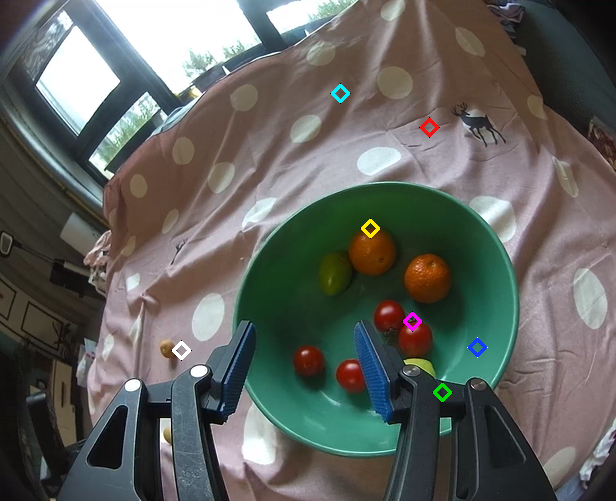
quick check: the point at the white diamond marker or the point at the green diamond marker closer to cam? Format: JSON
{"value": "point at the green diamond marker"}
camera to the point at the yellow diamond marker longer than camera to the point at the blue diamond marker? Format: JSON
{"value": true}
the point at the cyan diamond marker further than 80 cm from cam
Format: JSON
{"value": false}
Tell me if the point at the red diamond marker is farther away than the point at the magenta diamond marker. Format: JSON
{"value": true}
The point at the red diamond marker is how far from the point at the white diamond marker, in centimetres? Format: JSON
{"value_cm": 52.6}
